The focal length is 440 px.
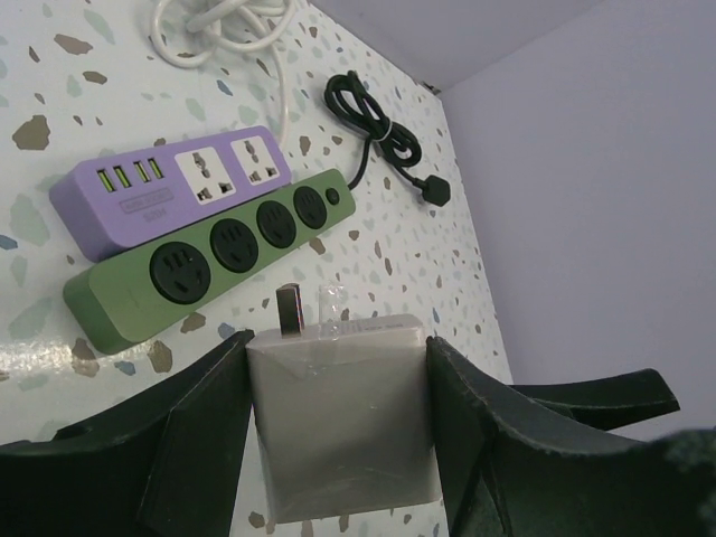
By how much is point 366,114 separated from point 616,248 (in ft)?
1.419

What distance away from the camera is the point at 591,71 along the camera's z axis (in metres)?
0.669

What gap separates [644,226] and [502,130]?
274 mm

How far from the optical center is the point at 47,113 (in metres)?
0.239

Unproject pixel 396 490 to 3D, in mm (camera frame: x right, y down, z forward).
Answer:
(9, 66, 130)

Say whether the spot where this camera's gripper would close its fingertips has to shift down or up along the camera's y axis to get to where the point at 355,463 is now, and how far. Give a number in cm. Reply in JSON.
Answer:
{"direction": "down", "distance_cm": 3.2}

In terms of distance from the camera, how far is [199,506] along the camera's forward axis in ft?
0.295

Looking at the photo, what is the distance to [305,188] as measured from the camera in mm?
355

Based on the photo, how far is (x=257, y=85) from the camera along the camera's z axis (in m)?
0.388

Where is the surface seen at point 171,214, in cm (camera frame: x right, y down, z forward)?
(-11.2, -3.3, 25.1)

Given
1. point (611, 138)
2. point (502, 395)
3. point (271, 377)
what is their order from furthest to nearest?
point (611, 138), point (271, 377), point (502, 395)

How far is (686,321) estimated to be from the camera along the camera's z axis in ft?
1.941

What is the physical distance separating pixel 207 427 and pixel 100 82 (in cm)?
26.6

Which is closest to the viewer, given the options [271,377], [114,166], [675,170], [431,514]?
[271,377]

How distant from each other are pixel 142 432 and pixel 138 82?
0.957ft

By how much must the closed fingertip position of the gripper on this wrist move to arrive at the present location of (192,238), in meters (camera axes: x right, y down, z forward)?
(-0.094, -0.044, 0.111)

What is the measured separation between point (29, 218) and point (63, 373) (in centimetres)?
8.0

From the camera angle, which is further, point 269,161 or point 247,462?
point 269,161

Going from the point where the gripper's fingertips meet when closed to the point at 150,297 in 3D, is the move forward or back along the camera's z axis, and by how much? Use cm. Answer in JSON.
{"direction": "forward", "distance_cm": 8.1}

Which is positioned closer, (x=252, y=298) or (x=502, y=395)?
(x=502, y=395)

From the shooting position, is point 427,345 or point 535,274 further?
point 535,274

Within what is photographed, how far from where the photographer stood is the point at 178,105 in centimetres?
31.2

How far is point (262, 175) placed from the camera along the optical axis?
31.8 cm

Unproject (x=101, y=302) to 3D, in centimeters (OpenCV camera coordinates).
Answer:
(-12.7, 1.5, 20.8)

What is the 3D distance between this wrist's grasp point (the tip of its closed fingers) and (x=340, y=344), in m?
0.023

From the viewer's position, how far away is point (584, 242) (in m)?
0.666

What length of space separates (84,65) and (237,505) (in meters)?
0.286
